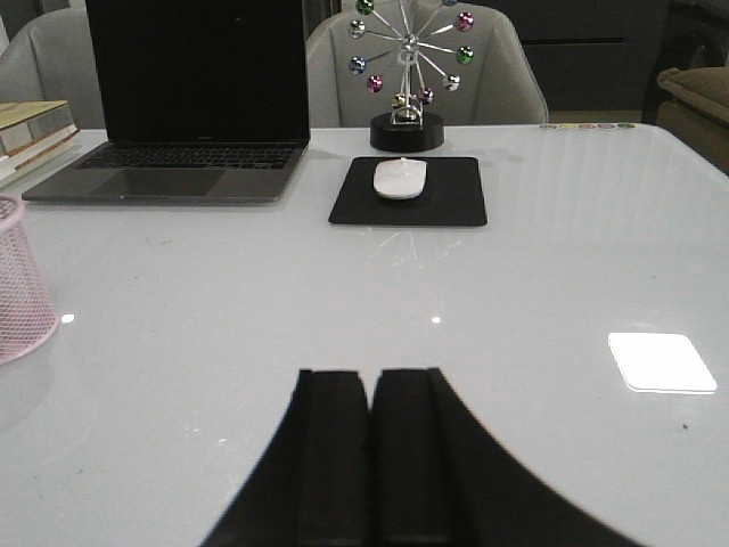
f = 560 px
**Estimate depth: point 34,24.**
Maybe 45.1 inches.

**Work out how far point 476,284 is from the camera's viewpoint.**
That's 18.5 inches.

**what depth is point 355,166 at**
About 28.5 inches from the camera.

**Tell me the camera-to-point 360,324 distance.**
That's 16.8 inches.

